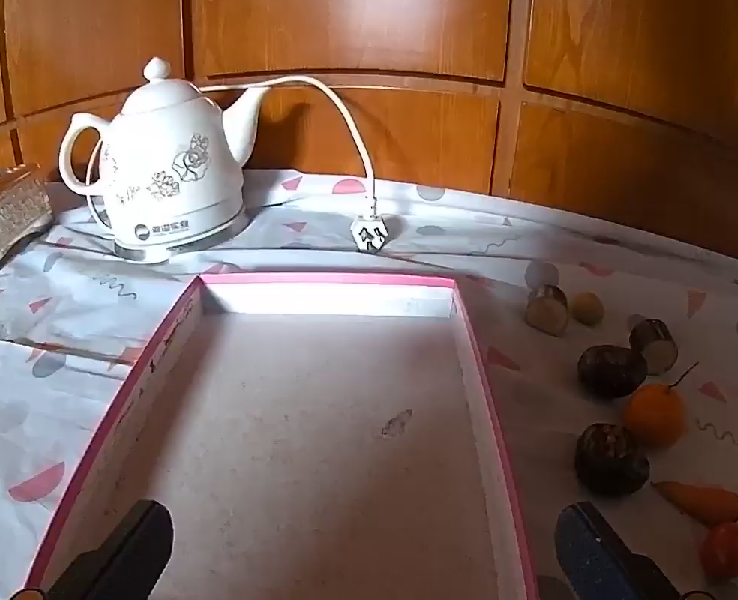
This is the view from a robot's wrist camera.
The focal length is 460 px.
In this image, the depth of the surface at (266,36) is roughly 46.8 cm.
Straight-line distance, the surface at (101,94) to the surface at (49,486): 56.7 cm.
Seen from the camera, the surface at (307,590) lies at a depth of 15.3 cm.
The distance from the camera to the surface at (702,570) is 15.4 cm.
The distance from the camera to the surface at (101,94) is 53.1 cm.
